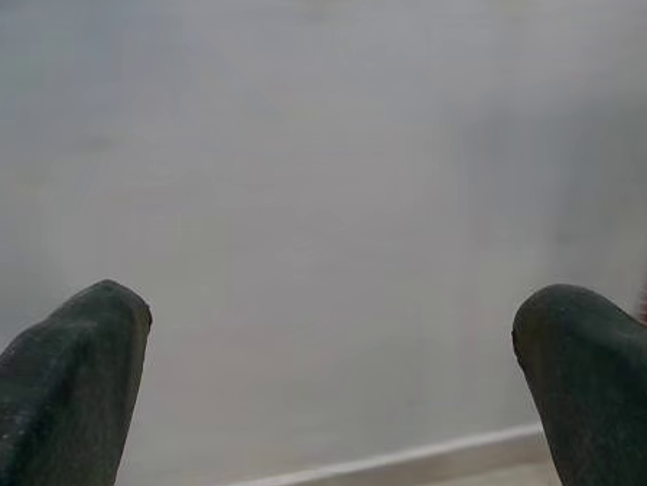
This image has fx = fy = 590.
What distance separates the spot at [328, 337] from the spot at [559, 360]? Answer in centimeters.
distance from the spot at [328, 337] to the spot at [559, 360] is roughly 76.2 cm
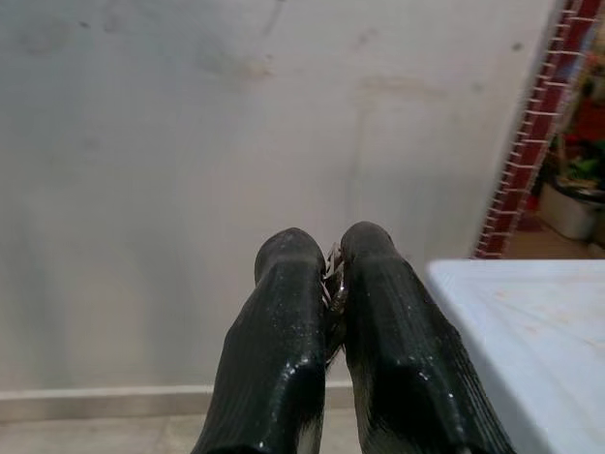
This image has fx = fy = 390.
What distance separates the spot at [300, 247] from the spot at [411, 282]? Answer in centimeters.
distance from the spot at [300, 247] to the spot at [411, 282] is roughly 2.5 cm
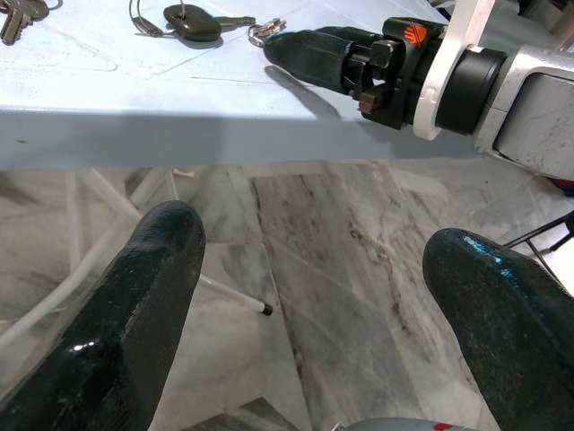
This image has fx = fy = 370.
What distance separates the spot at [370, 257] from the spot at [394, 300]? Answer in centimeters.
distance from the spot at [370, 257] to the spot at [394, 300] is roughly 14.9 cm
